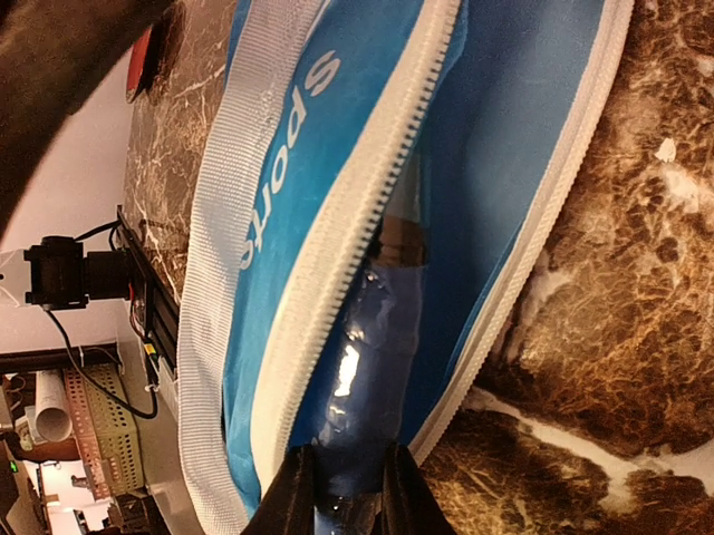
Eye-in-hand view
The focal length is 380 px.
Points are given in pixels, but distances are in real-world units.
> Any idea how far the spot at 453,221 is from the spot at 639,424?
The real-world distance between the spot at 453,221 and the spot at 639,424 is approximately 71 millimeters.
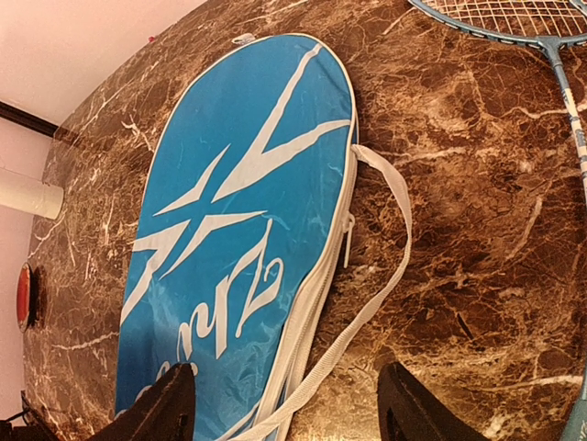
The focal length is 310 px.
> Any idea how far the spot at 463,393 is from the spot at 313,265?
The real-world distance between the spot at 463,393 and the spot at 313,265 is approximately 116 millimeters.
